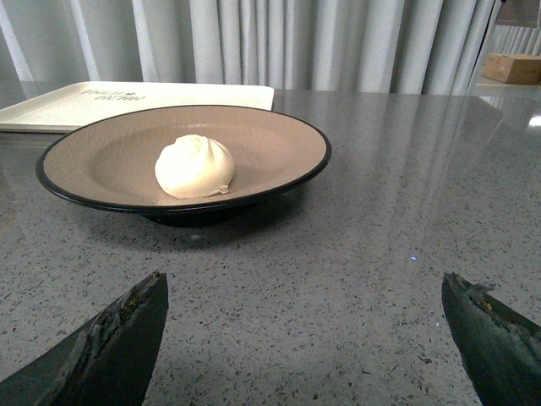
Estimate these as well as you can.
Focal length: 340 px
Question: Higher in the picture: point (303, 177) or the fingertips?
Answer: point (303, 177)

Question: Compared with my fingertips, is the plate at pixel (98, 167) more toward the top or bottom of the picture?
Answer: top

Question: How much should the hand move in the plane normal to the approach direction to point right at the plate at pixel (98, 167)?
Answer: 14.3 cm to the left, then 3.4 cm down

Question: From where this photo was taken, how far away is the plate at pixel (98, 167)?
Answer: 26.1 cm

